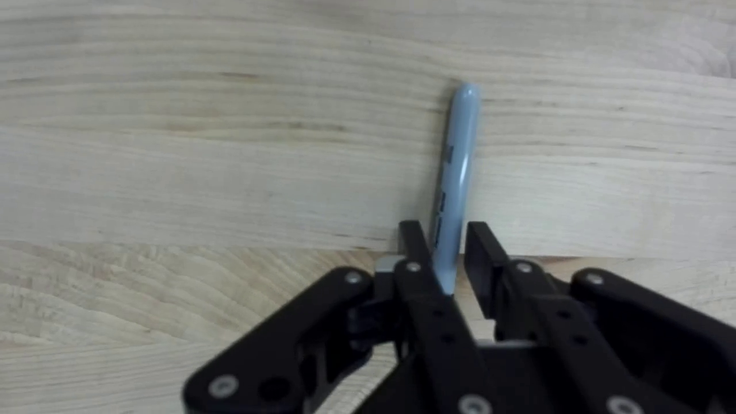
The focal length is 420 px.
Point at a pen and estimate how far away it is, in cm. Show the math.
Pixel: (462, 132)
Edges: (437, 186), (468, 190)
Span in pixels = √((468 − 437)² + (190 − 186)²) = 31 px
Physical span ≈ 1.2 cm
Depth = focal length × physical span ÷ span in pixels = 420 × 1.2 ÷ 31 = 16.3 cm
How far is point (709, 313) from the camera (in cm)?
21.7
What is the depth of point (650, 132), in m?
0.18
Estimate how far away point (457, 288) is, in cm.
18.9
